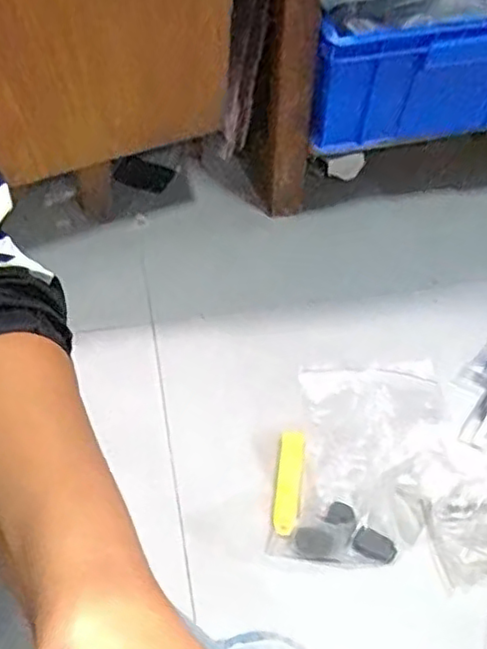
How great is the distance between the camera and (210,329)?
891 mm

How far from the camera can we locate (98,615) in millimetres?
138

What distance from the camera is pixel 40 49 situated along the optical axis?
2.436 ft

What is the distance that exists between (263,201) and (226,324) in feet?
0.751

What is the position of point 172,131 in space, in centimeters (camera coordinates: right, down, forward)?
(-9.2, -23.1, 87.1)

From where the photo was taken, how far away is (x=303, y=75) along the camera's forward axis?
88.6 centimetres

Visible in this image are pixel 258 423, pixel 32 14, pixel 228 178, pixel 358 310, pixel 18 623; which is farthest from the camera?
pixel 228 178

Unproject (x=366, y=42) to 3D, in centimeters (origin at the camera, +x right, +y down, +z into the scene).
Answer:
(13.1, -30.6, 83.9)

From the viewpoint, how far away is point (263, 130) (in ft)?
3.236

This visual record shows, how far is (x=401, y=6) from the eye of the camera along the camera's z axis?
32.54 inches

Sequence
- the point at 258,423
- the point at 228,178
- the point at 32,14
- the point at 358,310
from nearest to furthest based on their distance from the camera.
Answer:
the point at 32,14 < the point at 258,423 < the point at 358,310 < the point at 228,178

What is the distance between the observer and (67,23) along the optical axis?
2.416 feet

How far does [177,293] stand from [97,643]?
32.14 inches

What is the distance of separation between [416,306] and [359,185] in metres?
0.248

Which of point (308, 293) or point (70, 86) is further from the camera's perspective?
point (308, 293)

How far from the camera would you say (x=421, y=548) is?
0.705 m

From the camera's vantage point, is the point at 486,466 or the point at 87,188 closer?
the point at 486,466

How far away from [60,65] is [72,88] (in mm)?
27

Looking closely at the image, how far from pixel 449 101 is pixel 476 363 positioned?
1.068 ft

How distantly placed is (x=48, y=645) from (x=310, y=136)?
86.9 centimetres

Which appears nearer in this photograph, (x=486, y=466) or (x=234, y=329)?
(x=486, y=466)

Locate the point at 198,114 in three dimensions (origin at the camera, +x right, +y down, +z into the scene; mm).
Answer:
(-60, -247, 865)

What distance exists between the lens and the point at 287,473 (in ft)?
2.443
